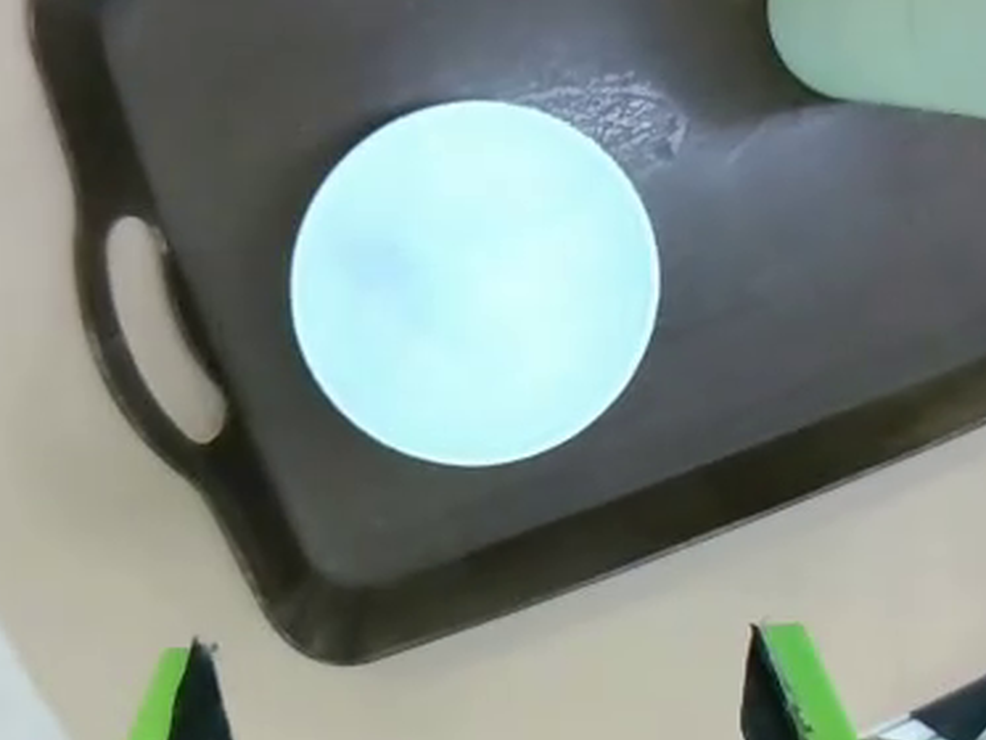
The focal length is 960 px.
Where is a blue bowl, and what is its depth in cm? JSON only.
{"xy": [477, 281], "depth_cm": 29.5}
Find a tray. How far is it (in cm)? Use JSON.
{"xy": [889, 292], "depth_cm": 37.7}
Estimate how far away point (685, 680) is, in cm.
42.0
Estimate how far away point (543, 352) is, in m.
0.304
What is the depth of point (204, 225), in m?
0.323
